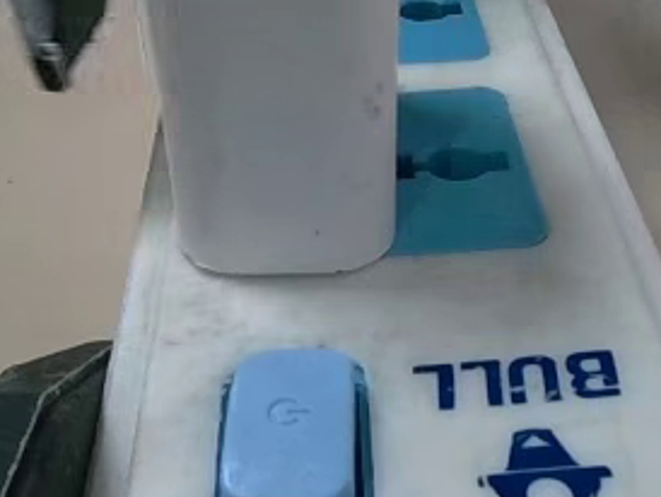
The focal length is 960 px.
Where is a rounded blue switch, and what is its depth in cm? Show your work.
Location: (290, 481)
Opposite edges: (220, 446), (355, 446)
Size in the image = 355 - 220 = 135 px
Physical size ~ 1.1 cm
Depth = focal length * physical size / size in the image = 960 * 1.1 / 135 = 7.8 cm
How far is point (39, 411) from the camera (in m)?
0.07
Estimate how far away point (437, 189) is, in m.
0.10
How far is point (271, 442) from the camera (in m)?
0.07
